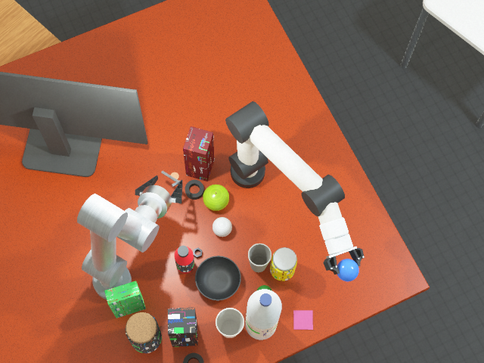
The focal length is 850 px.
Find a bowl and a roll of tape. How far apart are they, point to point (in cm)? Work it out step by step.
Bowl: at (218, 277), depth ≈ 242.1 cm
Roll of tape: at (194, 184), depth ≈ 251.0 cm
Difference across the image ≈ 27.6 cm
Depth difference = 251.0 − 242.1 = 8.9 cm
Distance = √(difference across the image² + depth difference²) = √(27.6² + 8.9²) = 29.0 cm
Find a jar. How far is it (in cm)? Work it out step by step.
Position in the image: (283, 264)
Opposite edges: (271, 260), (295, 267)
Size in the image = √((295 − 271)² + (267 − 260)²) = 25 px
True size ≈ 6.6 cm
Distance from the camera = focal length × true size / size in the image = 850 × 6.6 / 25 = 224.4 cm
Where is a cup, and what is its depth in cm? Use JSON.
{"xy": [230, 322], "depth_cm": 237.6}
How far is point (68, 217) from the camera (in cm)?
248.1
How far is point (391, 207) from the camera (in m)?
3.20
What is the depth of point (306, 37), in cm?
345.2
